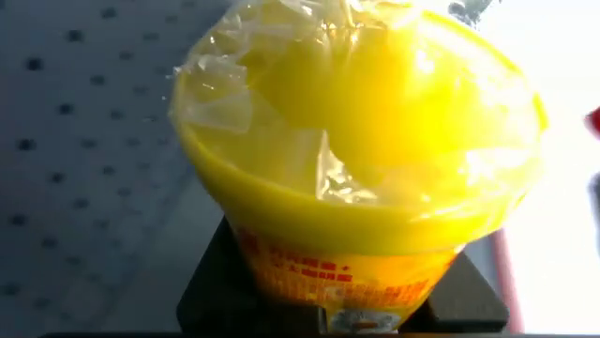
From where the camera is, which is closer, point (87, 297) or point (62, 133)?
point (62, 133)

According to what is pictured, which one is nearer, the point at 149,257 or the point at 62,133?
the point at 62,133

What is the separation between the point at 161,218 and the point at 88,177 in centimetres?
8.6

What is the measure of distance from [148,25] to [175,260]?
174 millimetres

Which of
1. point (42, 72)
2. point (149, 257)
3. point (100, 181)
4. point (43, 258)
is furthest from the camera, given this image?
point (149, 257)

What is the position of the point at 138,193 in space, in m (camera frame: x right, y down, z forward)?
(-0.124, 0.014, 0.232)

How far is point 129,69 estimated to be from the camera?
200mm

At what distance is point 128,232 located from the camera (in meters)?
0.227

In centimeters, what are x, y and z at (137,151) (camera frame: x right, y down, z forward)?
(-12.0, -1.8, 22.4)

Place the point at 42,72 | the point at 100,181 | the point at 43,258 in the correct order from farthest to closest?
the point at 100,181 > the point at 43,258 > the point at 42,72

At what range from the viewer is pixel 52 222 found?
167 millimetres

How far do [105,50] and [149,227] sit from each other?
0.445 ft

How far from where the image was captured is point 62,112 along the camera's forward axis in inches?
6.24

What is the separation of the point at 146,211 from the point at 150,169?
34 millimetres

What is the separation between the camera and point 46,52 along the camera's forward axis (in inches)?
5.67

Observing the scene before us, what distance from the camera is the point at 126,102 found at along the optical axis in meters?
0.203

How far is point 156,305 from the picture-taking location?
22.3cm

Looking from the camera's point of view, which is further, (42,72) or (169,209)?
(169,209)

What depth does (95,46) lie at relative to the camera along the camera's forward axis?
170 mm

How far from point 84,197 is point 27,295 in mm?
57

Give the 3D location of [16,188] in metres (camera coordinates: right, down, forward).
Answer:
(-0.135, 0.006, 0.144)

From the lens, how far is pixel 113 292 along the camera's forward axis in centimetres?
22.1

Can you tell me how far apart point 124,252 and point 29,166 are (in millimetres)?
99
